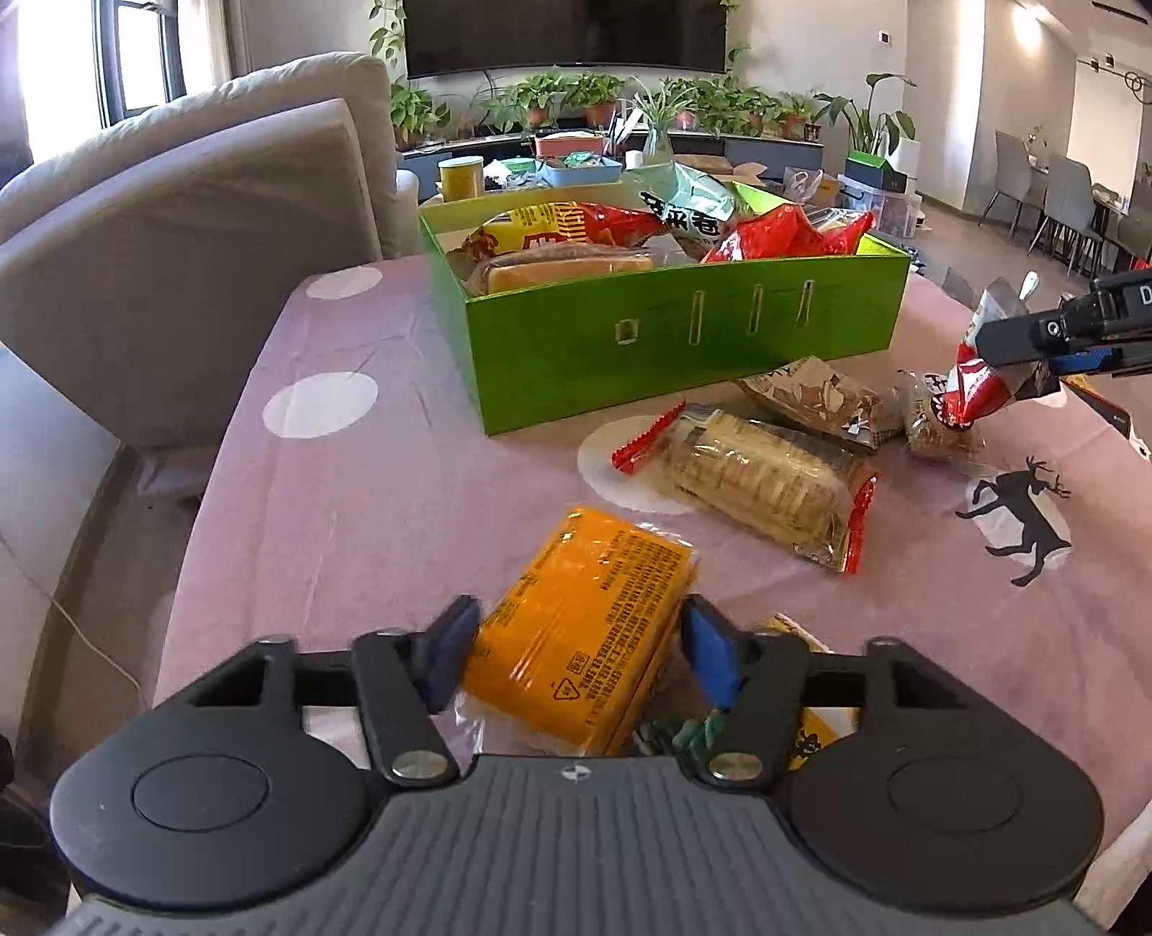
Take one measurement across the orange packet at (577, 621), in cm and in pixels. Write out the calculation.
Real size ≈ 4.3 cm
Edges: (511, 587), (663, 665)
Apparent size = √((663 - 511)² + (665 - 587)²) = 171 px
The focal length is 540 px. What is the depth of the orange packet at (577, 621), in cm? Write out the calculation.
Distance = focal length × real size / apparent size = 540 × 4.3 / 171 = 13.6 cm
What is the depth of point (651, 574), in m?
0.136
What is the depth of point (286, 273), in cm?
51.6
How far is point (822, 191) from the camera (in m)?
2.247
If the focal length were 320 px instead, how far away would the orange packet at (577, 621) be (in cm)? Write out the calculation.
Distance = focal length × real size / apparent size = 320 × 4.3 / 171 = 8.0 cm
